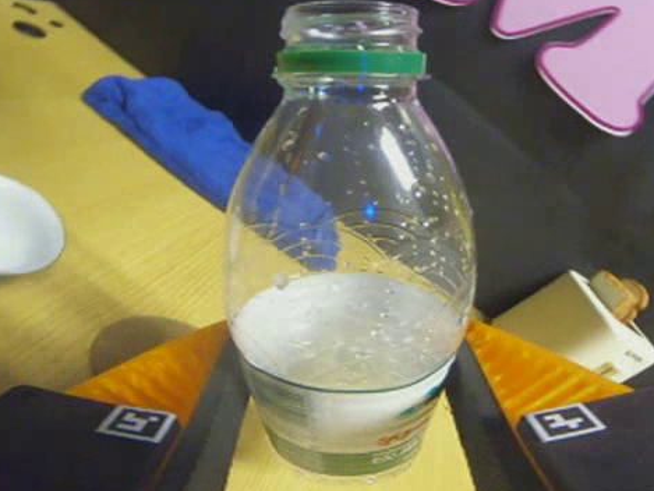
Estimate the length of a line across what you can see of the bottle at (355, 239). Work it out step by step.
Physical span ~ 5.8 cm
Edge pixels: (228, 234), (473, 245)
Span in pixels = sqrt((473 - 228)**2 + (245 - 234)**2) = 245 px
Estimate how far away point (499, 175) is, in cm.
58.5
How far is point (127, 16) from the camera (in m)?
0.64
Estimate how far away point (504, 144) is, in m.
0.57
